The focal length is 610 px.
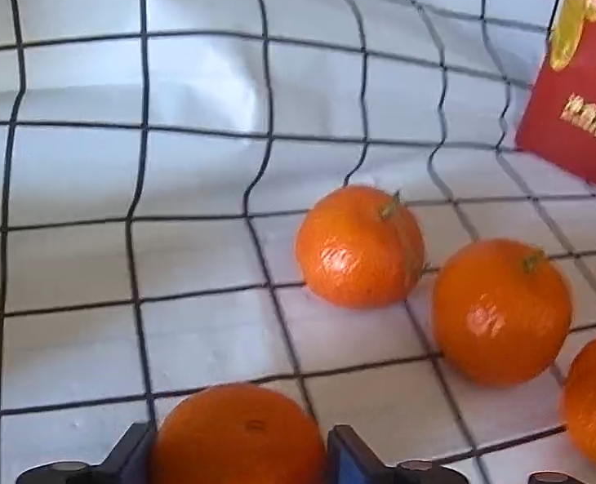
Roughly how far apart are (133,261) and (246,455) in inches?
4.62

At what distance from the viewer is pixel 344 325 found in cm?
20.8

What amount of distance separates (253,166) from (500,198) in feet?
0.408

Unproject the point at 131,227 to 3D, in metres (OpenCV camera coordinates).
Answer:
(-0.063, -0.006, 0.225)

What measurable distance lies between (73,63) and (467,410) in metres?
0.185

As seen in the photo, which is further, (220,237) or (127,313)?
(220,237)

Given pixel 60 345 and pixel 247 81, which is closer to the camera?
pixel 60 345

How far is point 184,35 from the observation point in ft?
0.703

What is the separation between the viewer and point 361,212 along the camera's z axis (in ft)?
0.658

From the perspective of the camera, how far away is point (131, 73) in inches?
8.47

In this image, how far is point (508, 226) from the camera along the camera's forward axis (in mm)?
266

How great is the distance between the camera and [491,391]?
196mm

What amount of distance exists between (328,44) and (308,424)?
16.6 cm

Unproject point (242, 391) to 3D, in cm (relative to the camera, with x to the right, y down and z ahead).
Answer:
(-1.2, 3.2, 12.9)

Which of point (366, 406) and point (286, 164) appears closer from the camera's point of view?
point (366, 406)

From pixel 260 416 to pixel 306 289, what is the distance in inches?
3.85

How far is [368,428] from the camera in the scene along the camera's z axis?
0.590ft

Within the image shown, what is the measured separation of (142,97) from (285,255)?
79 millimetres

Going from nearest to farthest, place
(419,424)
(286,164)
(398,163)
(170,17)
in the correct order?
(419,424)
(170,17)
(286,164)
(398,163)

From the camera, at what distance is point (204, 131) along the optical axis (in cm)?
22.0

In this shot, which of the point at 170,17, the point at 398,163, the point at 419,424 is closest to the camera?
the point at 419,424

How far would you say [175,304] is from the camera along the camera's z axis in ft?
0.670

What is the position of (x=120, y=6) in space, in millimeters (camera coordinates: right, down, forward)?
(-63, -87, 206)
